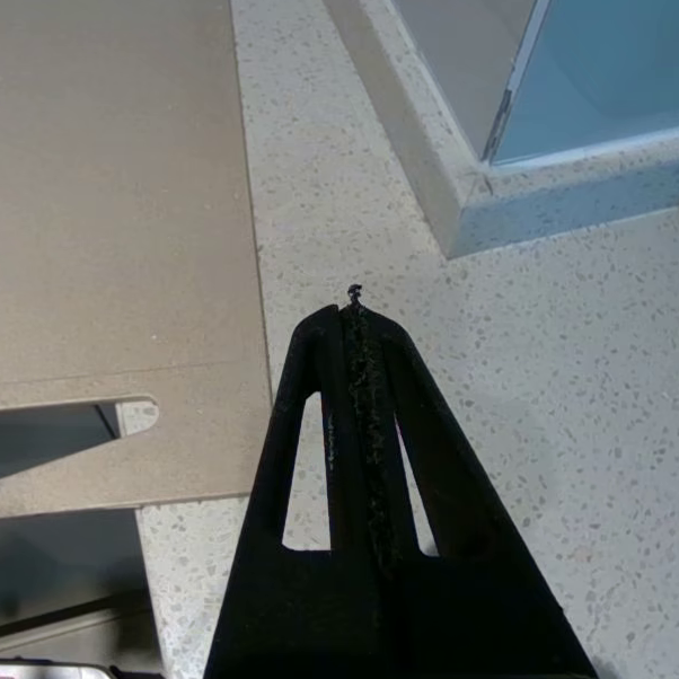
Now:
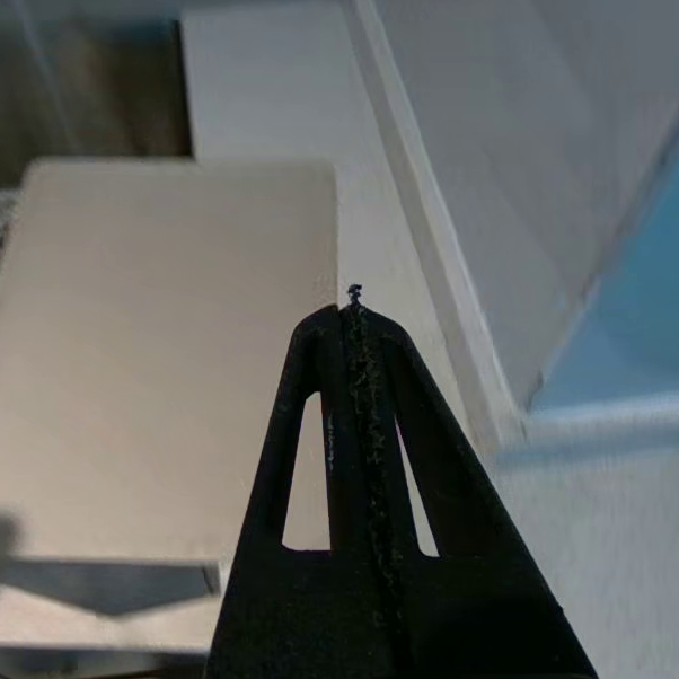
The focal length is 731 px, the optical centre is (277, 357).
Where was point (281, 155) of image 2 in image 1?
out of view
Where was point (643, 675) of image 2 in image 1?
[669, 458]
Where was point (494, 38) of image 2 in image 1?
out of view
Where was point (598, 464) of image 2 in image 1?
[579, 232]
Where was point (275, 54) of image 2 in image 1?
out of view
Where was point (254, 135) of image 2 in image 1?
out of view
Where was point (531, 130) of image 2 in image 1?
out of view
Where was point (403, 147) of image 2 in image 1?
out of view
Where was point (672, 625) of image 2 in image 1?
out of view
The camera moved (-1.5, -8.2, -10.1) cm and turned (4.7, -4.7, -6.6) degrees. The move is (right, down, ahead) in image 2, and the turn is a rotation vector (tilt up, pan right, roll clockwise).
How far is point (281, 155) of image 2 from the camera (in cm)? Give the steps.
Match in image 1: out of view, so can't triangulate
Estimated depth ≈ 59.5 cm
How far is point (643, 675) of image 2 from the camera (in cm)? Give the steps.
Match in image 1: (669, 458)
Lens distortion: small
Corrected for the turn = (669, 458) rotated by (-4.7, 4.7, 6.6) degrees = (739, 578)
Disparity in y = 578 - 675 = -97 px
Pixels from centre = 578 - 357 = 221 px
Depth = (focal length · move down - pixels from centre · move ahead) / disparity = (731 · (-8.2) - 221 · (-10.1)) / (-97) = (-5994.2 - (-2232.1)) / (-97) = -3762.1 / (-97) = 38.8 cm
